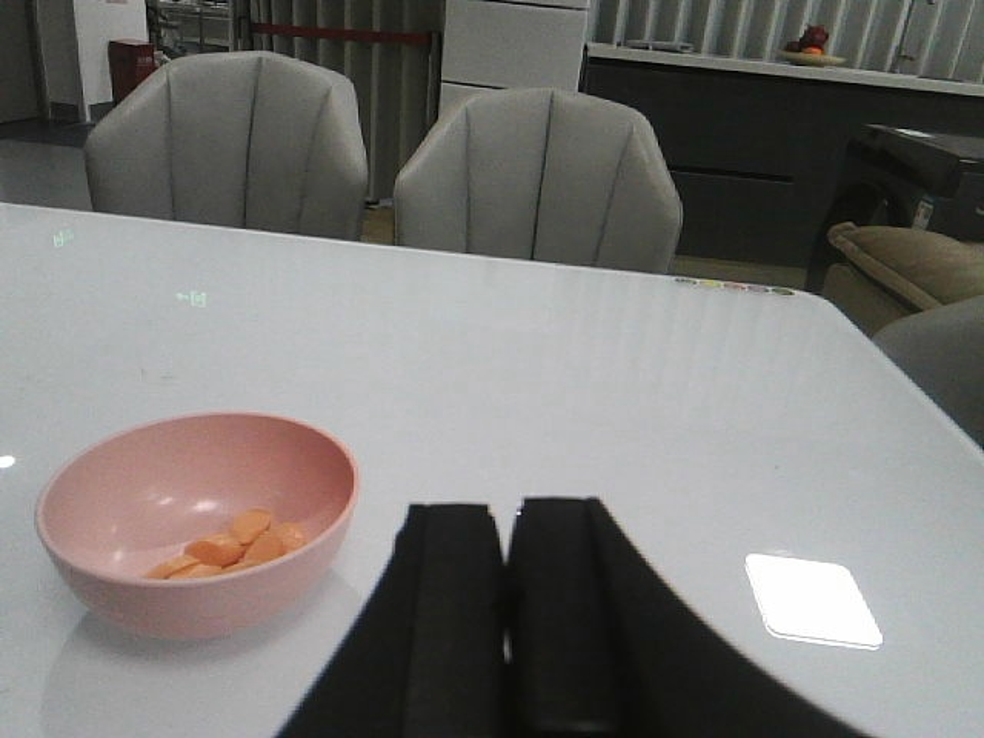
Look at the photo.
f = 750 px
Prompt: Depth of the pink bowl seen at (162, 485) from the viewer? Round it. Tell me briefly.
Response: Roughly 0.39 m from the viewpoint.

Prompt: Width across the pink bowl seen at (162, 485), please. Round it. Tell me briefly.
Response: About 0.12 m.

